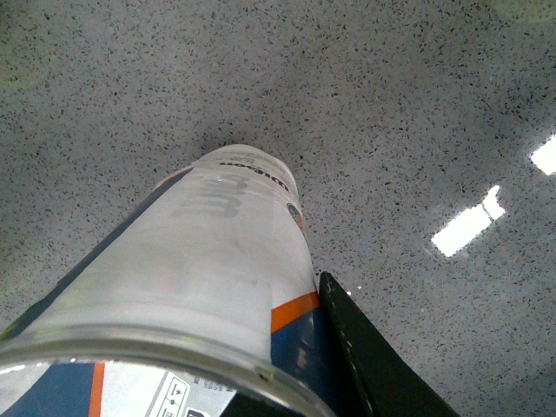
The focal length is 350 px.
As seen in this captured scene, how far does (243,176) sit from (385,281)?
18.0 cm

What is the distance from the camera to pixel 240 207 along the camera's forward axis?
3.93 inches

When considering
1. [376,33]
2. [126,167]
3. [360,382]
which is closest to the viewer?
[360,382]

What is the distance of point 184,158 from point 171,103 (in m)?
0.039

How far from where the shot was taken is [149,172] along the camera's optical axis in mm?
256

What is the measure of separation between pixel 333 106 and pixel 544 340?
0.251 m

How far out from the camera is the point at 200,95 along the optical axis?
0.241 metres

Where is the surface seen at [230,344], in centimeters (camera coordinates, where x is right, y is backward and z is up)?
(-0.8, -5.9, -2.2)

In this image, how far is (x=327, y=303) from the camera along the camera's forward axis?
0.079 meters

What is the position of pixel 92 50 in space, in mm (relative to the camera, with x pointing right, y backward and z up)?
(-128, -238, 113)

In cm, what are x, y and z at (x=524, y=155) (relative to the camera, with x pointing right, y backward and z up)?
(17.3, -24.1, 4.1)

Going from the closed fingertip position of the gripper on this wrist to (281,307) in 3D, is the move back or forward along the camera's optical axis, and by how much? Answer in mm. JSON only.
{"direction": "back", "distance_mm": 30}

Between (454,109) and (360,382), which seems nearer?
(360,382)

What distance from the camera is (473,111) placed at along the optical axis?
0.235m

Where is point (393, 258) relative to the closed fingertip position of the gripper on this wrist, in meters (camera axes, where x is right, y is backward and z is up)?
(0.079, -0.162, -0.013)

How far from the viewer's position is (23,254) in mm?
276

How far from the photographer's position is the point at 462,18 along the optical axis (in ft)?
0.729

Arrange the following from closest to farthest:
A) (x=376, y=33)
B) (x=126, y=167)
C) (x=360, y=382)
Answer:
(x=360, y=382)
(x=376, y=33)
(x=126, y=167)

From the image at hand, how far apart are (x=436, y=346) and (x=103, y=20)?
13.69 inches

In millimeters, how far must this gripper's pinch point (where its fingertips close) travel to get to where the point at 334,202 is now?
160

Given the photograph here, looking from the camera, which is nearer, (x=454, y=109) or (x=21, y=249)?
(x=454, y=109)

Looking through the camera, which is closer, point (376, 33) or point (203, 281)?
point (203, 281)

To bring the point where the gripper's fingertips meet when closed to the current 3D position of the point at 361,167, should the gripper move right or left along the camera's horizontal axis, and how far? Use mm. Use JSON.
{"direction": "right", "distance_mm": 51}

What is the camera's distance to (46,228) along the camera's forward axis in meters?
0.270

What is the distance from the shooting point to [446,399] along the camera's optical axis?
11.50 inches

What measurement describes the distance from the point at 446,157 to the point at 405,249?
0.240 feet

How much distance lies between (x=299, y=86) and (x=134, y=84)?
11.6 centimetres
